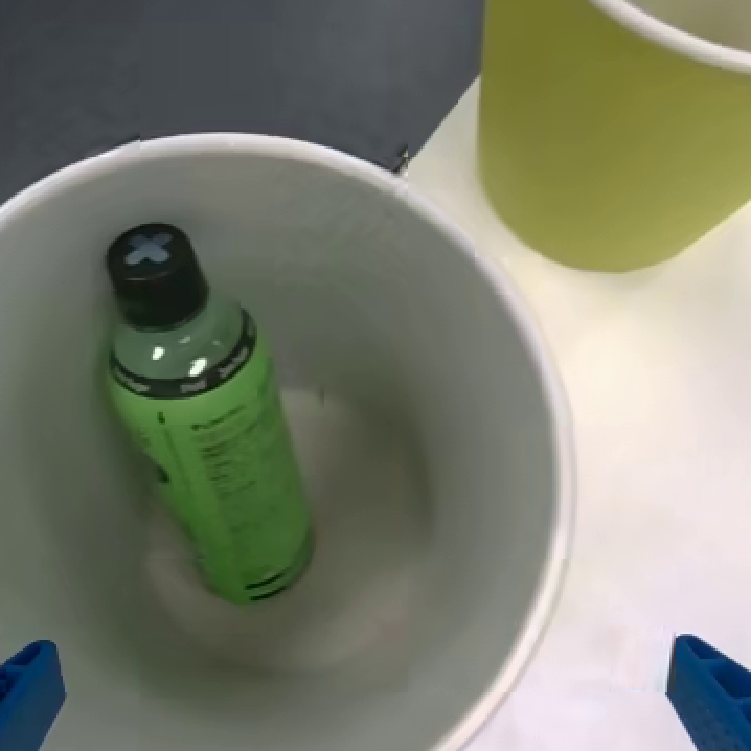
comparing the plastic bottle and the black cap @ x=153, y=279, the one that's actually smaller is the black cap.
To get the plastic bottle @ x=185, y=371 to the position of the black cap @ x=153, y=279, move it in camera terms 0.5 centimeters to the left, 2.8 centimeters up and 2.4 centimeters back.
